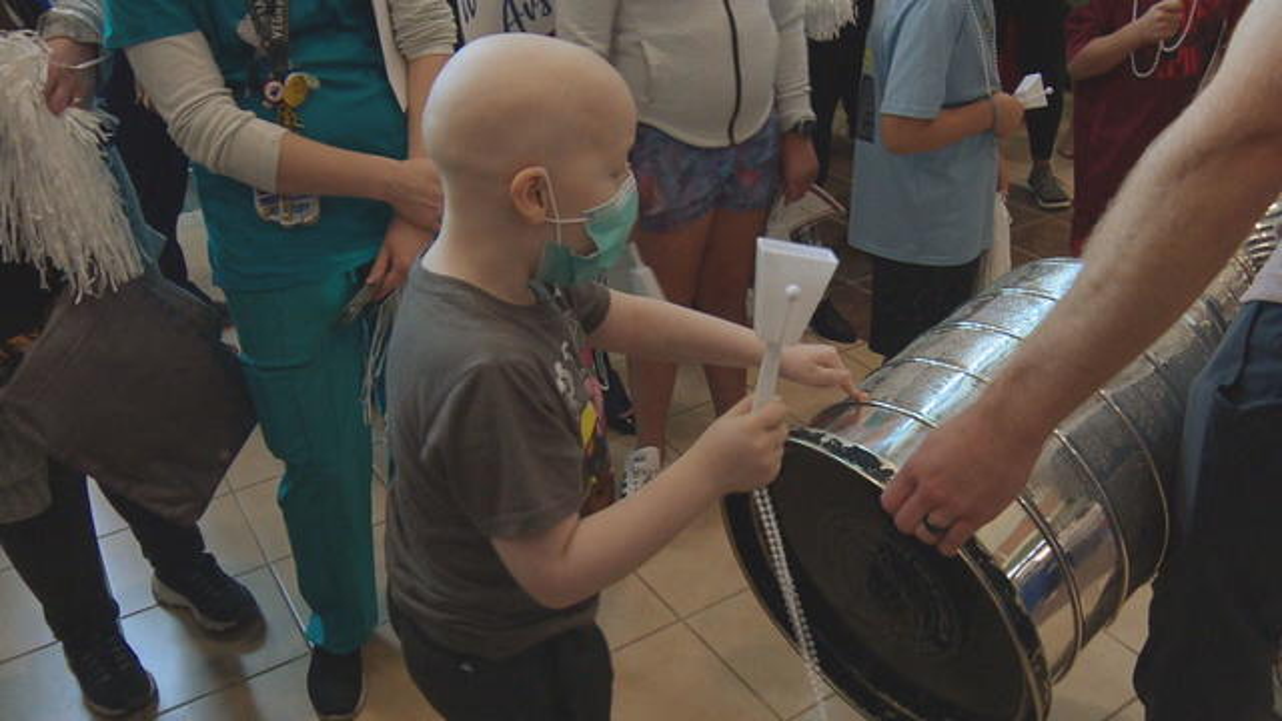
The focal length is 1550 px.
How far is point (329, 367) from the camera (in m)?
2.13
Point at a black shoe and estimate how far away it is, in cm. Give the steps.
Location: (209, 595)
Endpoints: (157, 573), (261, 619)
Apparent span = √((261 − 157)² + (619 − 573)²) = 114 px
Physical span ≈ 18.7 cm
Distance from the camera = focal length × physical span / apparent span = 1550 × 18.7 / 114 = 254.3 cm
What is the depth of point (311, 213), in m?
2.03
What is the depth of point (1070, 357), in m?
1.59
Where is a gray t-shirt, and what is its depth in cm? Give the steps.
Location: (487, 453)
Endpoints: (471, 653), (499, 301)
Apparent span = √((499 − 471)² + (653 − 301)²) = 353 px
Physical span ≈ 35.5 cm
Distance from the camera = focal length × physical span / apparent span = 1550 × 35.5 / 353 = 155.9 cm
